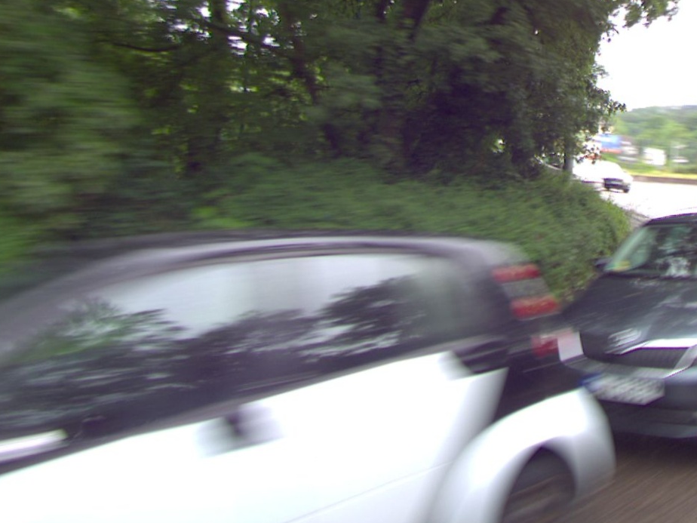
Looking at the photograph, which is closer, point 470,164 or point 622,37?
point 622,37

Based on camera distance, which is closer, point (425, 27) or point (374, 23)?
point (425, 27)

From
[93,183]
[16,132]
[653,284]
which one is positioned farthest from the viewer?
[16,132]

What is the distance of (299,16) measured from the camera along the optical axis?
10435 millimetres

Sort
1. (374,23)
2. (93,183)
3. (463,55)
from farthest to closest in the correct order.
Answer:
1. (374,23)
2. (463,55)
3. (93,183)

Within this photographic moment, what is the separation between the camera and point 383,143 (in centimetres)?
1037

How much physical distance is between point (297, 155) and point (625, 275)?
22.6 feet

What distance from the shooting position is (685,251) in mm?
6348

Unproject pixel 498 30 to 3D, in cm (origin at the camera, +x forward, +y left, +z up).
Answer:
(964, -198, 296)

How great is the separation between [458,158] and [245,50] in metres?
4.08

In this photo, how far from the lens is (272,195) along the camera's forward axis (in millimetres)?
8655

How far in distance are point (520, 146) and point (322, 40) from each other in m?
4.40

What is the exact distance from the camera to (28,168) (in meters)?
6.77

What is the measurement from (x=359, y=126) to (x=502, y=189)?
2315 millimetres

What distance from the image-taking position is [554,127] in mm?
12035

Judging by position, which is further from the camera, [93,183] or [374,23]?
[374,23]

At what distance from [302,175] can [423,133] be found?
3139 mm

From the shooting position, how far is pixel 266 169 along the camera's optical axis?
10347 mm

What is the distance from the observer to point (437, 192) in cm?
1089

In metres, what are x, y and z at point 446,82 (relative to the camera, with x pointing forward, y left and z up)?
(10.86, -1.44, 2.54)

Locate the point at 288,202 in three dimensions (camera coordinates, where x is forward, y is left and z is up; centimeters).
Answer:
(897, 67, 67)

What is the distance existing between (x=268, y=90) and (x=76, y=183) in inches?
201

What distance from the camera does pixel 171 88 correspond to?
11277mm
